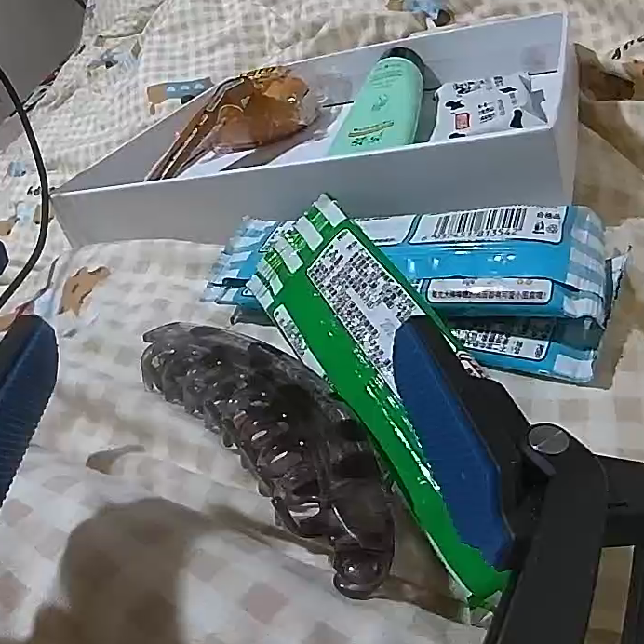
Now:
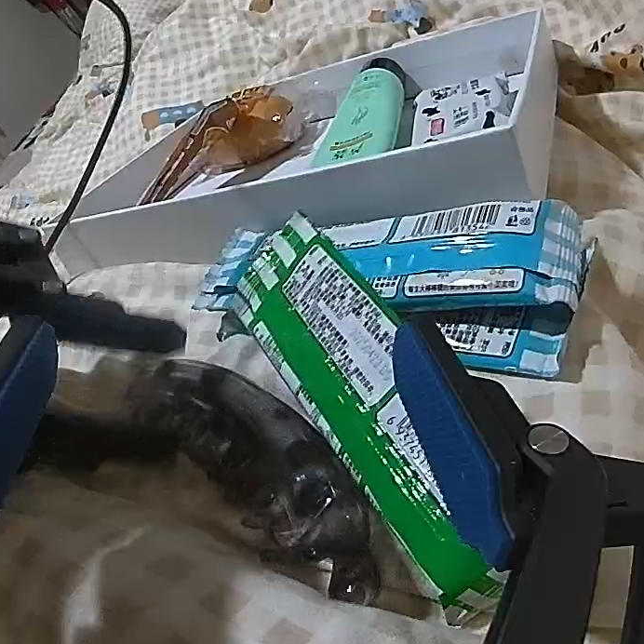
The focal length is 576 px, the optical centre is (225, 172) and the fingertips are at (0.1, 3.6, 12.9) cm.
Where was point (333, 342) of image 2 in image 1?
[362, 331]
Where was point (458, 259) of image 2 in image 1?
[483, 266]
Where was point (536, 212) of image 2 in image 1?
[563, 219]
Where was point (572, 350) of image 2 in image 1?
[605, 357]
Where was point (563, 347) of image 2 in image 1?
[597, 354]
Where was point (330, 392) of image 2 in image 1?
[359, 384]
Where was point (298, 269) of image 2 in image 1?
[324, 253]
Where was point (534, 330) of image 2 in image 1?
[566, 339]
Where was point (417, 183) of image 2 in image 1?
[439, 179]
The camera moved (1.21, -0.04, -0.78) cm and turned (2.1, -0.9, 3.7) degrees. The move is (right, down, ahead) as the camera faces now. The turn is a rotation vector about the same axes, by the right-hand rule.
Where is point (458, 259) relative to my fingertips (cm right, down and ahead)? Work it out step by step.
In image 1: (483, 266)
Lens distortion: too large to triangulate
Depth by eye: about 14.6 cm
Right of the camera: about 6.3 cm
Down from the camera: about 2.4 cm
Offset = (right, down, depth) - fingertips = (6.3, 2.4, 14.6) - (0.1, 3.6, 12.9) = (6.2, -1.2, 1.7) cm
Between the fingers? no
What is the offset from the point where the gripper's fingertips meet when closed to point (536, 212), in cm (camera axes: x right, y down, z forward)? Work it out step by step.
In image 1: (563, 219)
Lens distortion: too large to triangulate
Depth by eye: about 14.2 cm
Right of the camera: about 8.6 cm
Down from the camera: about 1.1 cm
Offset = (right, down, depth) - fingertips = (8.6, 1.1, 14.2) - (0.1, 3.6, 12.9) = (8.5, -2.5, 1.3) cm
Between the fingers? no
